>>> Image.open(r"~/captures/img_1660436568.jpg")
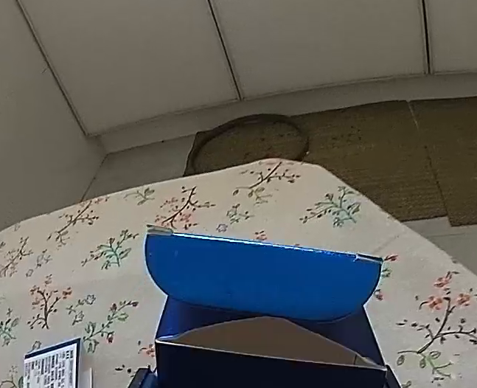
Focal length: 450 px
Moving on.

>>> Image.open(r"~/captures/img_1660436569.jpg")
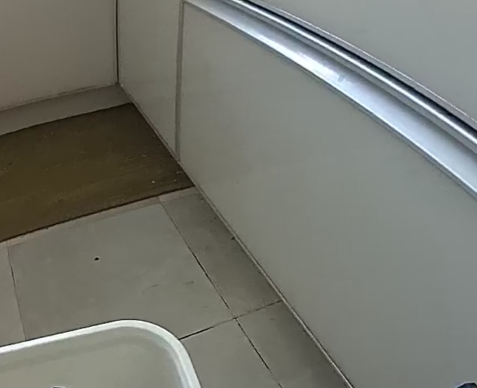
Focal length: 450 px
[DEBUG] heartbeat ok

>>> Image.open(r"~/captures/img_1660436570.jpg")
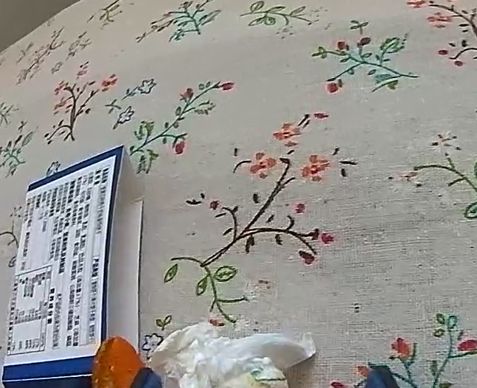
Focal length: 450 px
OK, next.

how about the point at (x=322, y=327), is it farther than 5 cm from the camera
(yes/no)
yes
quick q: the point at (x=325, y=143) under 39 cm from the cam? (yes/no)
yes
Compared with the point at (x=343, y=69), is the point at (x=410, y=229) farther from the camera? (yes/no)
no
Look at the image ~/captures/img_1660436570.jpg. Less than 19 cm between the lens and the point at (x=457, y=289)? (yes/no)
yes
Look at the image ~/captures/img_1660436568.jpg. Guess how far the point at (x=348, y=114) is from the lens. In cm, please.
95.9 cm
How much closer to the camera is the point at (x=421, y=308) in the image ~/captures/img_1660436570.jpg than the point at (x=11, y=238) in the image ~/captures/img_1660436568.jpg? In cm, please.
36.1 cm
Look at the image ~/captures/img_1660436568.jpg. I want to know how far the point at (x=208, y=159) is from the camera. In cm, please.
95.9 cm
